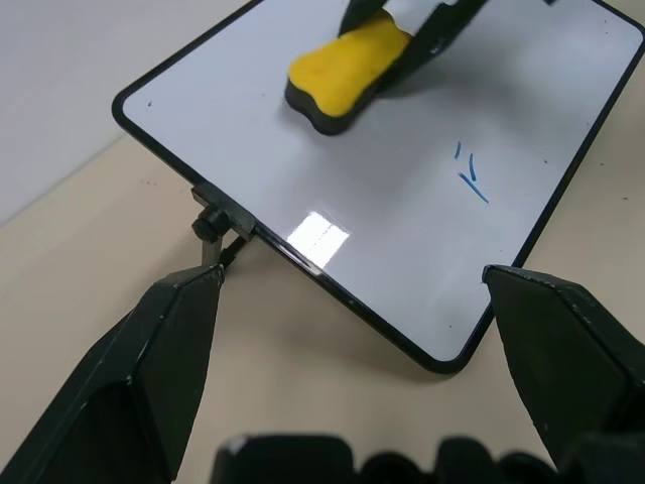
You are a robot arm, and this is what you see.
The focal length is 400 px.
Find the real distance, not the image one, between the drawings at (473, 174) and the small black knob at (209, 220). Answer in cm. 12.8 centimetres
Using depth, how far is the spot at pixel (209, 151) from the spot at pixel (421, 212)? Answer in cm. 10.0 centimetres
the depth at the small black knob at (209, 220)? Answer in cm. 15.9 centimetres
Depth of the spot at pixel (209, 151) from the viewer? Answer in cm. 17.8 centimetres
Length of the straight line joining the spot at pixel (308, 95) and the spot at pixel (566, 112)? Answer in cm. 14.9 centimetres
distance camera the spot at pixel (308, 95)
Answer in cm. 18.0 centimetres
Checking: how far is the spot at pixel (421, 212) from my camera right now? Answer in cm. 18.4 centimetres
